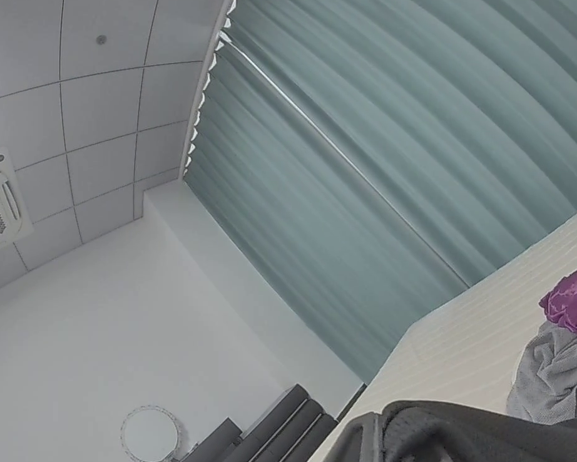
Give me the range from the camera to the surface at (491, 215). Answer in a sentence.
The distance between the lens and the surface at (491, 215) is 58.8 inches.
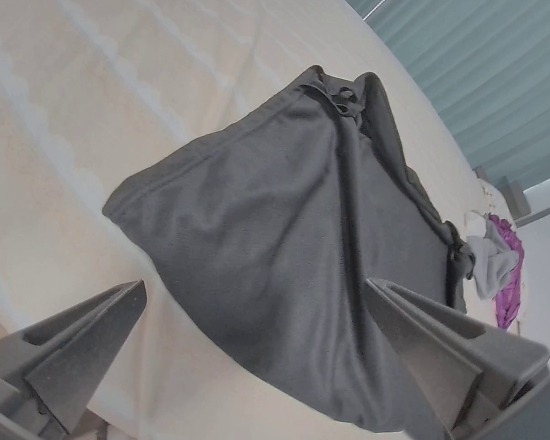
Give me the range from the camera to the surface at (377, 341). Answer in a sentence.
The distance between the lens and the surface at (377, 341) is 7.9 inches.
